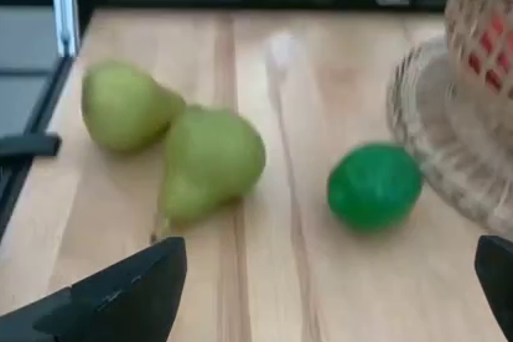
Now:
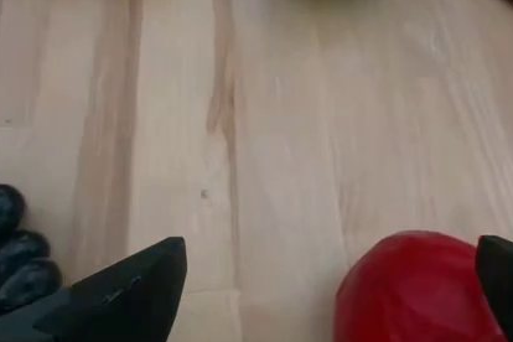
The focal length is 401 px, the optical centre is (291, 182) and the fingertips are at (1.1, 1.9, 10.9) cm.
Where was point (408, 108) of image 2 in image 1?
[442, 323]
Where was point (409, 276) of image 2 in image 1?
out of view
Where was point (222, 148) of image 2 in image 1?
out of view
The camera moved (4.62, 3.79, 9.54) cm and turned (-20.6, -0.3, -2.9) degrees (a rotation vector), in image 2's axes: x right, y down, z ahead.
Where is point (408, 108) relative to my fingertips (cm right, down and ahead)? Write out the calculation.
In image 1: (442, 323)
Lens distortion: small
Without the rotation = (442, 323) rotated by (20.6, 0.3, 2.9) degrees = (432, 181)
Shift in y = 181 - 108 = 73 px
Pixels from centre = 181 - 182 = -1 px
Depth = (focal length × move down - pixels from centre × move ahead) / shift = (401 × 3.79 - (-1) × 9.54) / 73 = (1519.79 - (-9.54)) / 73 = 1529.33 / 73 = 20.9 cm
Right of the camera = (x - centre x) × depth / focal length = (408 - 291) × 20.9 / 401 = 6.1 cm
Down from the camera = (y - centre y) × depth / focal length = (108 - 182) × 20.9 / 401 = -3.9 cm
Offset = (right, down, depth) - fingertips = (6.1, -3.9, 20.9) - (1.1, 1.9, 10.9) = (5.0, -5.8, 10.0) cm
Would the fingertips close on that exact spot? no
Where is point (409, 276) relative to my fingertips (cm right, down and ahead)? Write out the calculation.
In image 1: out of view, so can't triangulate
Depth by eye ≈ 12.3 cm
Right of the camera = (x - centre x) × depth / focal length = (409 - 291) × 12.3 / 401 = 3.6 cm
Down from the camera = (y - centre y) × depth / focal length = (276 - 182) × 12.3 / 401 = 2.9 cm
Offset = (right, down, depth) - fingertips = (3.6, 2.9, 12.3) - (1.1, 1.9, 10.9) = (2.5, 1.0, 1.4) cm
Would the fingertips close on that exact spot? maybe
